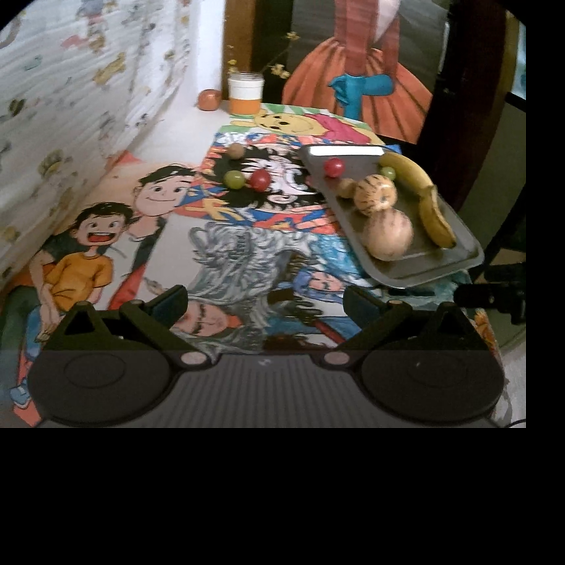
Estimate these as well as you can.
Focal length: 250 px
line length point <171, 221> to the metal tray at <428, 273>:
27.7 centimetres.
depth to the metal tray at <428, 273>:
21.1 centimetres.
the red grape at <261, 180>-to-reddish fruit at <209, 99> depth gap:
26.0 centimetres.
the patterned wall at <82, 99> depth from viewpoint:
18.2 centimetres.
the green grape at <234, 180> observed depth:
30.1 centimetres.
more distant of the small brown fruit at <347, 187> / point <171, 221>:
The small brown fruit at <347, 187>.
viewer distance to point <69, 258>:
19.0 centimetres.
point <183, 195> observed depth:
29.2 centimetres.
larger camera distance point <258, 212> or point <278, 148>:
Point <278, 148>.
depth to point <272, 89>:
80.2 centimetres.
